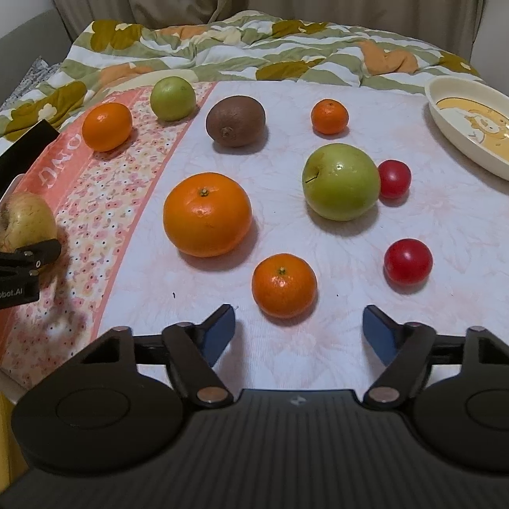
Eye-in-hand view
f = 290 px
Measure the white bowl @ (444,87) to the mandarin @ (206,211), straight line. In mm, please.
Around 339mm.

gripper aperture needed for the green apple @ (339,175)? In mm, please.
Around 53mm.

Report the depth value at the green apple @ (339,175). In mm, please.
Around 182mm.

